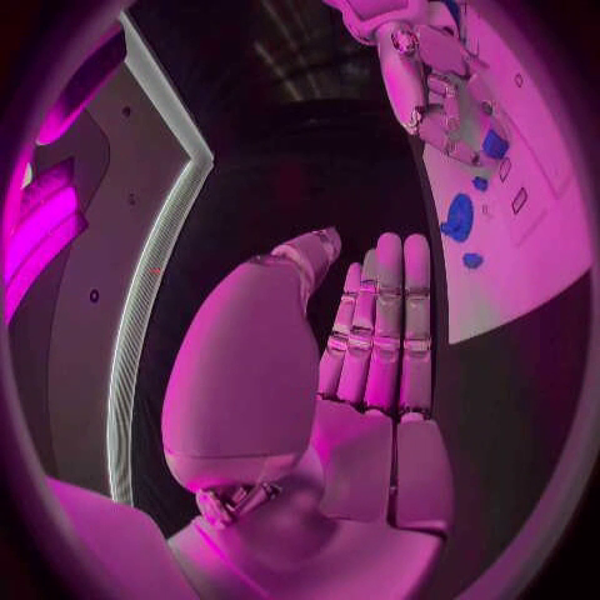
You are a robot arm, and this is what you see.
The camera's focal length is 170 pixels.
Measured in 3D, the distance from the spot at (241, 245) to the spot at (256, 155) is 64.1 cm.
Out of the spot at (438, 184) and the spot at (203, 195), the one further from the camera is the spot at (203, 195).
The distance from the camera to the spot at (256, 155) comes out to 100.8 cm.
From the lens, the spot at (451, 284) is about 21.8 cm away.
In this image, the depth of the spot at (241, 245) is roughly 79.0 cm.
The depth of the spot at (175, 233) is 103.2 cm.
